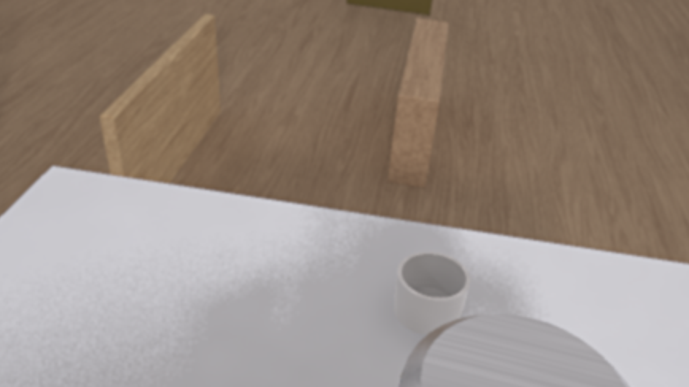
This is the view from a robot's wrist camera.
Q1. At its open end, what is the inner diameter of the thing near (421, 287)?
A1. 33mm

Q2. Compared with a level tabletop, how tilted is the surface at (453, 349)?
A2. 0 deg

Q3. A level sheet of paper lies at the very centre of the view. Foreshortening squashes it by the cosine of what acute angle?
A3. 55 deg

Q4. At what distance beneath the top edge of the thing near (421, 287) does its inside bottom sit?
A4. 23mm

